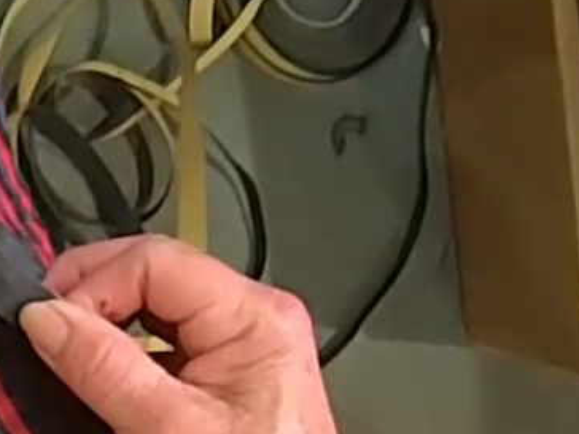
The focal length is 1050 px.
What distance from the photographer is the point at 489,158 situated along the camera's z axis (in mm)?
762

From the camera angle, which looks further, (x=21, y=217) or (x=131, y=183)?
(x=131, y=183)

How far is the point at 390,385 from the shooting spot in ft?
2.670

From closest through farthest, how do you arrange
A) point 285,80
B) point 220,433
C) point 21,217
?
point 220,433
point 21,217
point 285,80

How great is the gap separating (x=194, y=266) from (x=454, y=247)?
551mm

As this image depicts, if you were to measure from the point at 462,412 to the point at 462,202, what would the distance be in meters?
0.160

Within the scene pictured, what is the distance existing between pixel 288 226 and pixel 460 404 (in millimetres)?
193

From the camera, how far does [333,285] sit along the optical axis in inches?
31.28

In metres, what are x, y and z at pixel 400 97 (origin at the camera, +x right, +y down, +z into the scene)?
(0.080, -0.089, 0.809)

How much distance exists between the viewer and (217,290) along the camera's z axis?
28.9cm

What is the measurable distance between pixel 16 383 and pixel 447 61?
1.820 ft

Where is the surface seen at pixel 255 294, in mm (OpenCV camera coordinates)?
(-10, 21, 292)

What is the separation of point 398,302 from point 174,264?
536 mm

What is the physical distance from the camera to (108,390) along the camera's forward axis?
278mm

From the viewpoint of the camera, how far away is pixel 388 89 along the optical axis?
80.5 cm

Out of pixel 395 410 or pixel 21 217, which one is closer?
pixel 21 217

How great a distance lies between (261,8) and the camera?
75.7 cm

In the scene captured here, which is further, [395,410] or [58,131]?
[395,410]

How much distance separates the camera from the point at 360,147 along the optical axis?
802 mm

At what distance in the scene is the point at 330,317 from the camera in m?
0.799

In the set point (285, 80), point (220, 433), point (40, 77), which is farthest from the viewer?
point (285, 80)

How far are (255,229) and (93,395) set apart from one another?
0.499 m

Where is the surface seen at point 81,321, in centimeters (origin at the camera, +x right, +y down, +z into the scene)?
(-5.7, 2.9, 28.7)
